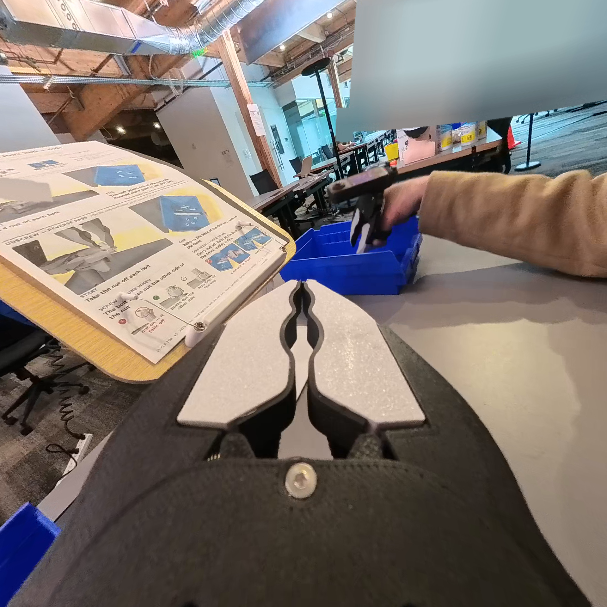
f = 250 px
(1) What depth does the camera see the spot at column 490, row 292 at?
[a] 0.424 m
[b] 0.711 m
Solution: a
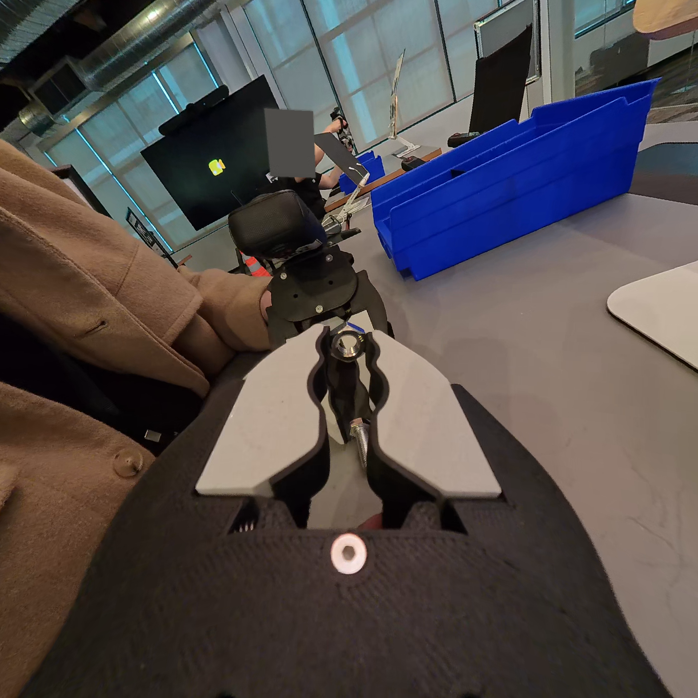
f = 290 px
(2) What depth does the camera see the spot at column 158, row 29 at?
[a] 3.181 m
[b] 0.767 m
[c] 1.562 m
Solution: a
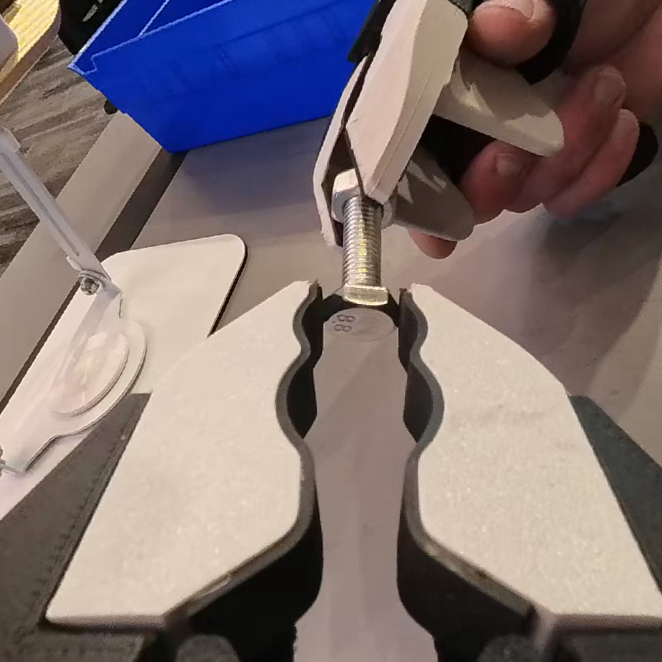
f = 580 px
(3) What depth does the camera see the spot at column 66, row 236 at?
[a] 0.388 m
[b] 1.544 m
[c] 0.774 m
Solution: a
